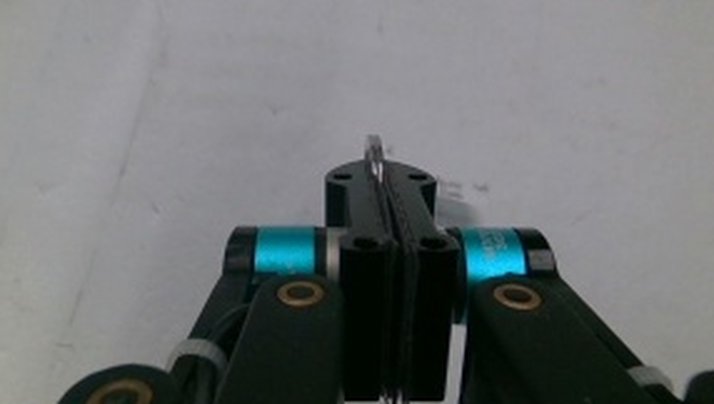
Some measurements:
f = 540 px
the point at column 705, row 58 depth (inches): 7
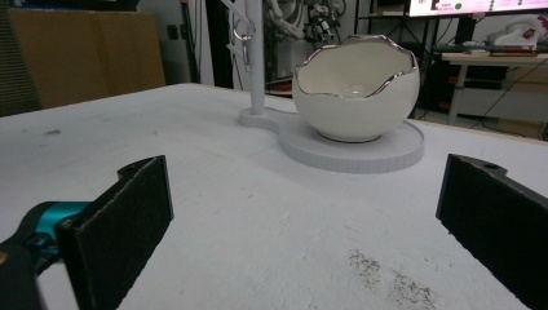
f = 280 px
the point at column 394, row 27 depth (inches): 110
